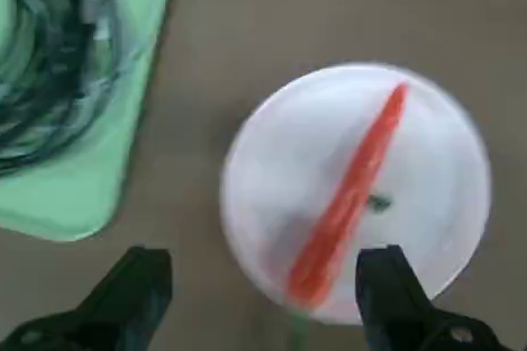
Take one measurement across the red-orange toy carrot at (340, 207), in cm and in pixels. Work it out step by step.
True size ≈ 16.1 cm
Edges: (299, 305), (390, 92)
Size in the image = sqrt((390 - 299)^2 + (305 - 92)^2) = 232 px
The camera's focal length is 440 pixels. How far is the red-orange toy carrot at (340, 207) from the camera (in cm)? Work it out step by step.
Distance = focal length * true size / size in the image = 440 * 16.1 / 232 = 30.5 cm
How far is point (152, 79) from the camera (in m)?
0.31
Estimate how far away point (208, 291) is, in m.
0.33
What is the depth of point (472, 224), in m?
0.31
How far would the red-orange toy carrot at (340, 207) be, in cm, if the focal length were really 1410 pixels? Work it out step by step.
Distance = focal length * true size / size in the image = 1410 * 16.1 / 232 = 97.8 cm
